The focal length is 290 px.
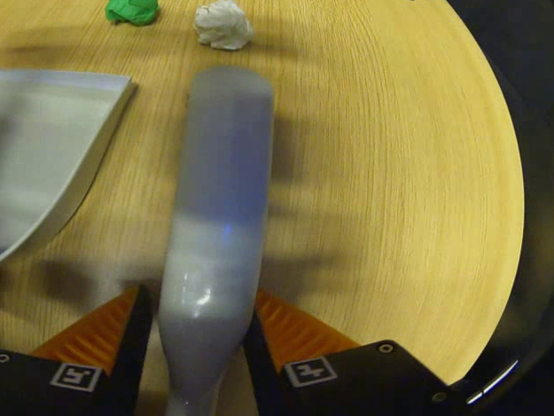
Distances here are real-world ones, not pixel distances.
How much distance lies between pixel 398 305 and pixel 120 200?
19.0 cm

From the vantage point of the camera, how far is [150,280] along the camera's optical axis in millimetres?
139

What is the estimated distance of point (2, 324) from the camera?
109mm

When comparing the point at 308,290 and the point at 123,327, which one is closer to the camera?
the point at 123,327

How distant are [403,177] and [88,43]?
0.763 ft

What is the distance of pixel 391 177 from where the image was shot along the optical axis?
17.9 cm

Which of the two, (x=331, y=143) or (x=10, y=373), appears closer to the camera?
(x=10, y=373)

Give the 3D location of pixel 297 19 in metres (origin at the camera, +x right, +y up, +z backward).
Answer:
(0.029, 0.154, -0.178)

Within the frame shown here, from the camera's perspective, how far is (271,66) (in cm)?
16.6

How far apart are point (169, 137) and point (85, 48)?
0.329ft

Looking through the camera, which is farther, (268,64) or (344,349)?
(268,64)

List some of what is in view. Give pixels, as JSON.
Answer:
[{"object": "green paper wad", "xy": [133, 4]}, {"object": "white wad", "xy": [223, 22]}, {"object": "small broom", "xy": [222, 180]}]

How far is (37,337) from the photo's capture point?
0.116 m

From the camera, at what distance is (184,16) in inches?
6.13

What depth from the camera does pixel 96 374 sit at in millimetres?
58

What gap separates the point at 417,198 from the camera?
7.27 inches

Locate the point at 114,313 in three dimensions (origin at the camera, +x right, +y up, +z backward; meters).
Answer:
(-0.065, -0.053, -0.104)

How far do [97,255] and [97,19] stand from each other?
0.619ft
